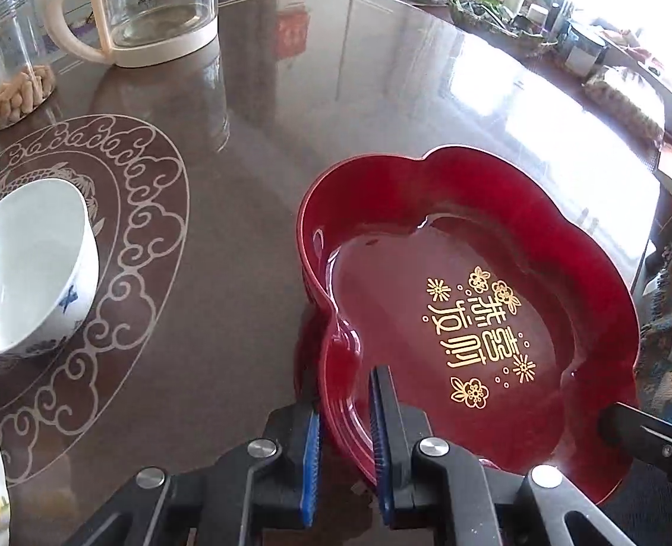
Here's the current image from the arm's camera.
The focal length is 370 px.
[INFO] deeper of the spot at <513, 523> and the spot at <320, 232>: the spot at <320, 232>
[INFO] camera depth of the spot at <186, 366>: 186 mm
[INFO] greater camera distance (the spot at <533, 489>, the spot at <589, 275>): the spot at <589, 275>
